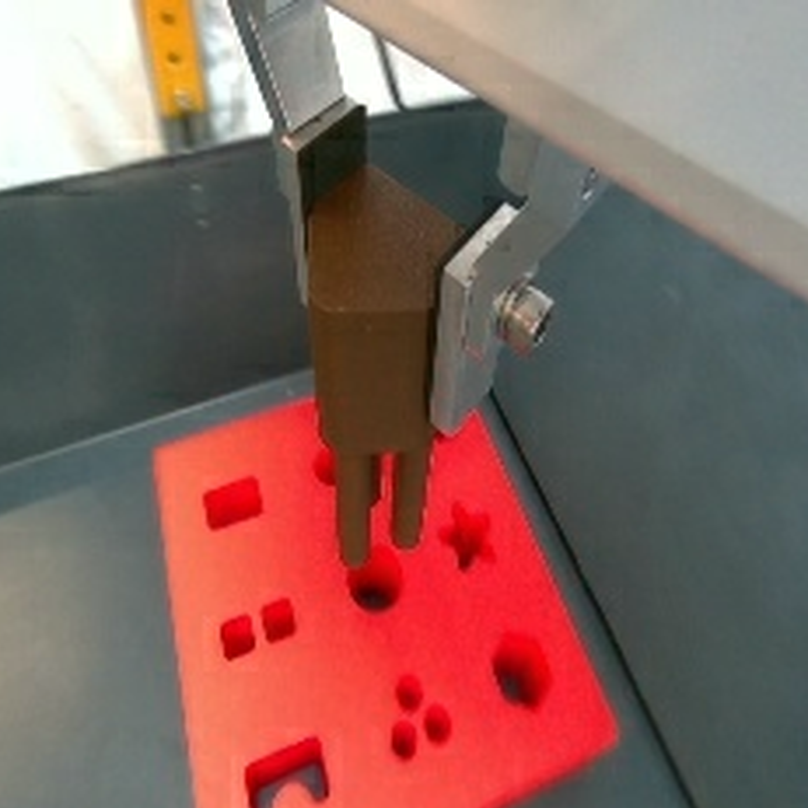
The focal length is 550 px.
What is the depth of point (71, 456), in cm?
43.2
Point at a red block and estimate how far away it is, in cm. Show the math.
Pixel: (341, 725)
Opposite edges: (183, 689), (546, 572)
Size in pixels = √((546 - 183)² + (689 - 572)²) = 381 px
Real size ≈ 22.7 cm
Depth = focal length × real size / size in pixels = 550 × 22.7 / 381 = 32.8 cm
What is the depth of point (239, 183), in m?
0.392
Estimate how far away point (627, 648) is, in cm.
36.8
